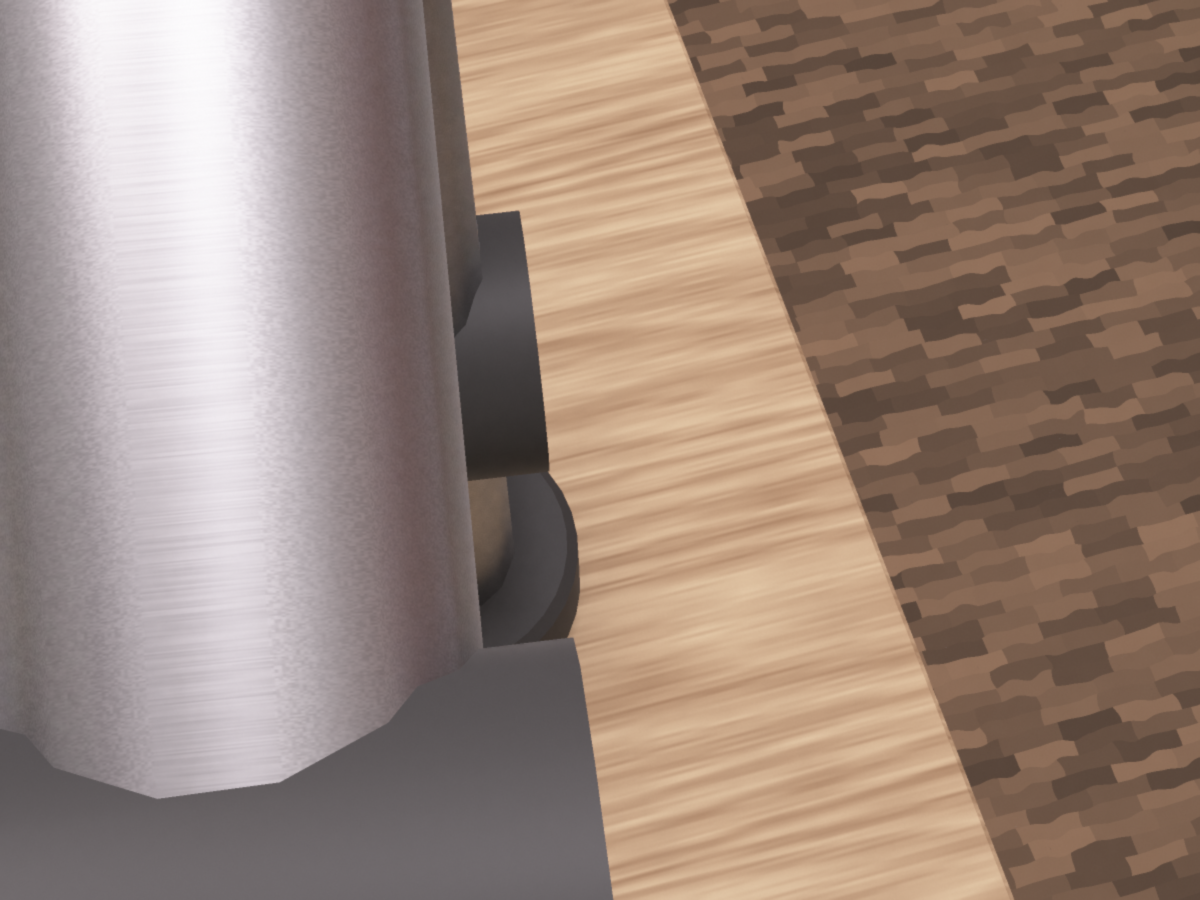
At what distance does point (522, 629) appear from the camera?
86.3cm

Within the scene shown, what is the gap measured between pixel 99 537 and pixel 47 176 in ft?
0.159

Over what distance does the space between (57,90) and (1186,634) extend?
5.289 feet

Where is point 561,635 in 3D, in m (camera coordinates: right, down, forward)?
(-0.015, 0.071, 0.886)

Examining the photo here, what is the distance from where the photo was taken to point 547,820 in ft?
0.925

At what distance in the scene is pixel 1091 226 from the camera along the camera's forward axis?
2020mm

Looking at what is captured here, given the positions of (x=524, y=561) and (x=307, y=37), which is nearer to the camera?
(x=307, y=37)

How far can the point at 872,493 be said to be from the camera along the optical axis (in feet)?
6.191

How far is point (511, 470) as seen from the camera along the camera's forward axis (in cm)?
76.1

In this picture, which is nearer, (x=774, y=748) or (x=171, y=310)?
(x=171, y=310)

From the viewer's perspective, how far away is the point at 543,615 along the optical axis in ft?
2.842

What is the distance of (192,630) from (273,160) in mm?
62

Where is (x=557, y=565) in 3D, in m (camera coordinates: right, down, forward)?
(-0.016, 0.044, 0.877)

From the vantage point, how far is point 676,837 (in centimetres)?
85.8

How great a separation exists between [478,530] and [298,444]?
1.733 ft

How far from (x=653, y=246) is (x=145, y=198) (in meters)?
0.705

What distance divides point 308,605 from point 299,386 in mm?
28

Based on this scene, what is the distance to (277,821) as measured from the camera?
0.283 metres

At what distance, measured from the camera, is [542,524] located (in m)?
0.886

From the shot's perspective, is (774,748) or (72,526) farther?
(774,748)

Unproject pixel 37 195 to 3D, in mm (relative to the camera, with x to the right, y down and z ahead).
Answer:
(-74, -33, 304)
